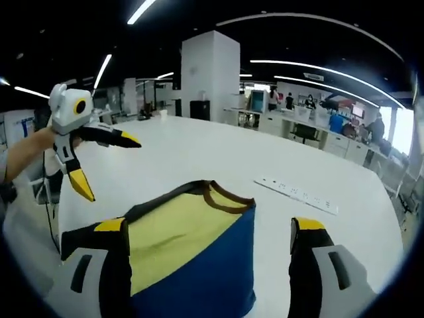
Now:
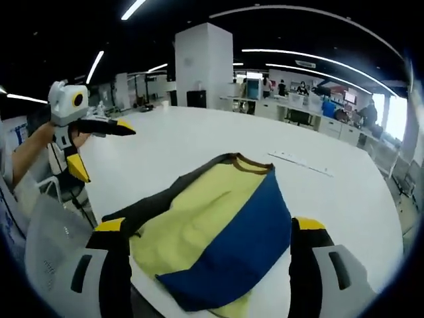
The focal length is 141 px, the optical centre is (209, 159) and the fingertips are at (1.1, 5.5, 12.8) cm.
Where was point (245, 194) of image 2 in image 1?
[207, 239]
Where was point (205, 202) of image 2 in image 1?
[153, 244]
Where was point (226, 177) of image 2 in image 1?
[191, 211]
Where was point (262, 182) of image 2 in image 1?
[233, 225]
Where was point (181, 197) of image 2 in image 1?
[130, 231]
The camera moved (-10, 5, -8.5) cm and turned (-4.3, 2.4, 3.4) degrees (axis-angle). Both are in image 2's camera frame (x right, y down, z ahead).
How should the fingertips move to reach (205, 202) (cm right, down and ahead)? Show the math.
Match in image 1: (153, 244)
Lens distortion: too large to triangulate
Depth by eye ≈ 30.3 cm
Right of the camera ≈ -1.0 cm
Down from the camera ≈ 9.6 cm
Offset = (right, down, depth) − fingertips = (-1.0, 9.6, 30.3) − (1.1, 5.5, 12.8) = (-2.1, 4.1, 17.5) cm
Between the fingers? no
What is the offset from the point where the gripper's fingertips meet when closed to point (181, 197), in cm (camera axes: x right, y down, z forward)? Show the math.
Match in image 1: (130, 231)
Lens distortion: too large to triangulate
Depth by eye ≈ 29.0 cm
Right of the camera ≈ -6.1 cm
Down from the camera ≈ 8.1 cm
Offset = (right, down, depth) − fingertips = (-6.1, 8.1, 29.0) − (1.1, 5.5, 12.8) = (-7.2, 2.6, 16.2) cm
Between the fingers? no
